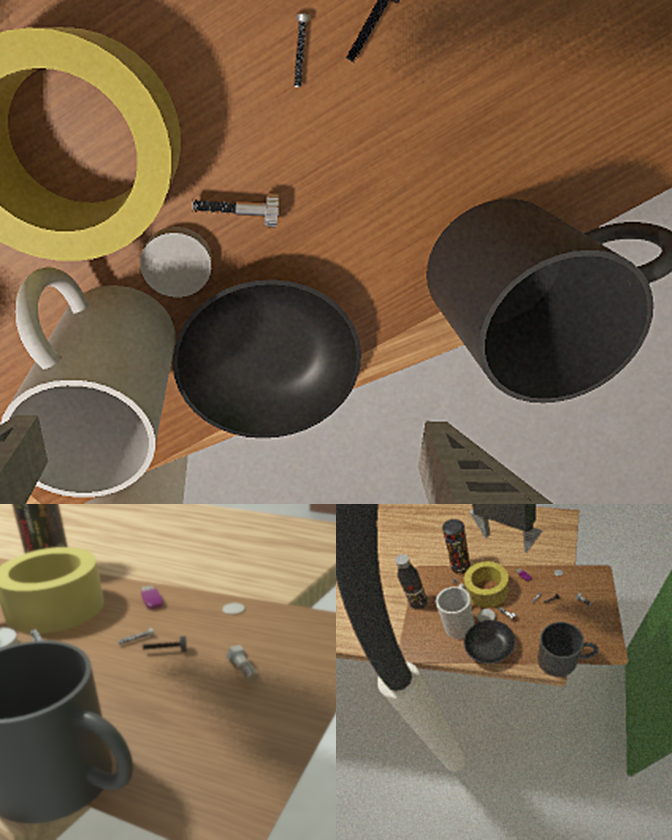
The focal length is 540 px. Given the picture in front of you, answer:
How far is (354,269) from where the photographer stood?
0.34 m

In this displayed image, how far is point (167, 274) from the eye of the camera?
311 mm

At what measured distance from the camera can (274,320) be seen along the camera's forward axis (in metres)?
0.34

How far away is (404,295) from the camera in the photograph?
0.36 meters

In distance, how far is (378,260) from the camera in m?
0.34

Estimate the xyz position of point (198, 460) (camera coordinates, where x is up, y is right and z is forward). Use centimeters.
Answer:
(-53.4, -35.1, 132.5)

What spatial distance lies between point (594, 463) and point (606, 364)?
146.1 cm

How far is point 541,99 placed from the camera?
1.055 ft

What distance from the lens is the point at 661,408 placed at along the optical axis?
150.1cm

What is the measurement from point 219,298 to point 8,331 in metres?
0.14

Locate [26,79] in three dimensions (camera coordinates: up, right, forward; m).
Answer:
(0.090, -0.161, 0.268)

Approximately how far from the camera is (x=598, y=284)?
12.82 inches

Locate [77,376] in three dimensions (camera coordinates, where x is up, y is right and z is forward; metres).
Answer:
(-0.057, -0.119, 0.234)

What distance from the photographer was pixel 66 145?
28.4 cm
